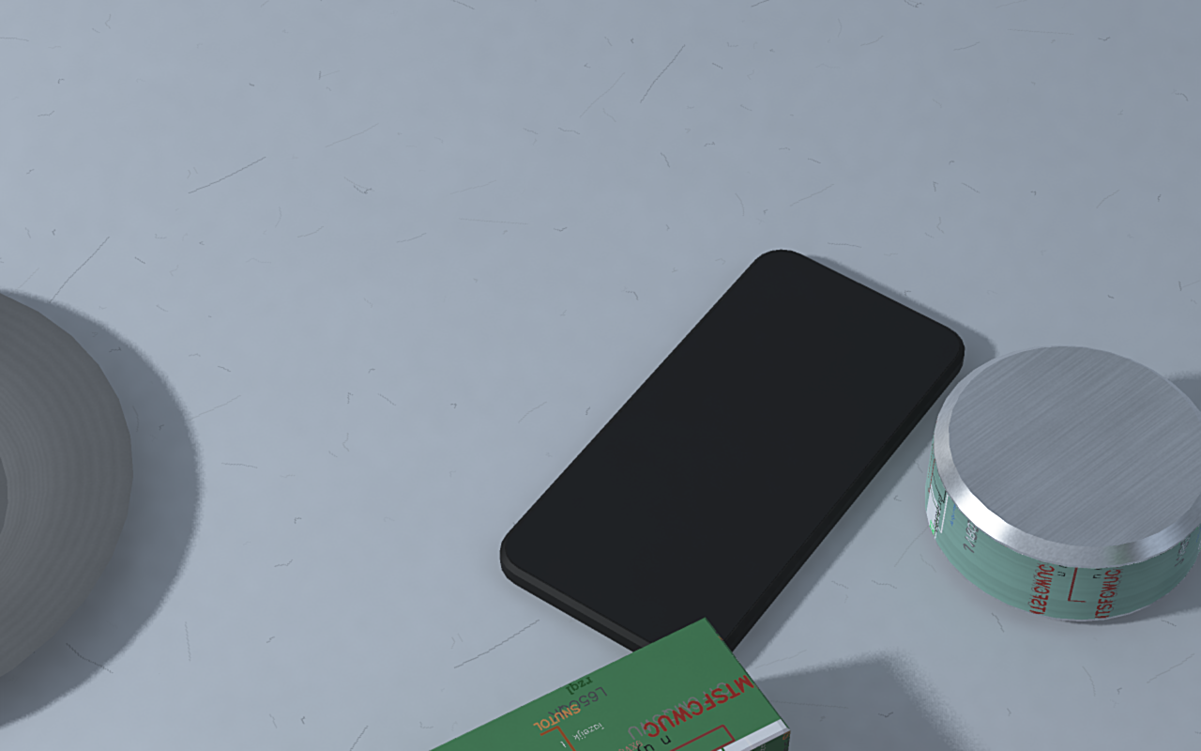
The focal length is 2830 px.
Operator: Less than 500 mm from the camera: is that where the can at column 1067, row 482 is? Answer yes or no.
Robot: no
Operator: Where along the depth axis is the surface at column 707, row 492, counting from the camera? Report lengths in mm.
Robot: About 862 mm from the camera.
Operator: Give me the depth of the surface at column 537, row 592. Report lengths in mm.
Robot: Roughly 842 mm.
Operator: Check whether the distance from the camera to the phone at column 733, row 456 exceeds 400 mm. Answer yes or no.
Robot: yes
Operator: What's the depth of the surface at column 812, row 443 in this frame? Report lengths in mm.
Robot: The surface at column 812, row 443 sits about 875 mm away.
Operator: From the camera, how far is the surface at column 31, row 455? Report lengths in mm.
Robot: Looks like 868 mm.
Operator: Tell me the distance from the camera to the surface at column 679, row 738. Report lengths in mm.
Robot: Close to 769 mm.
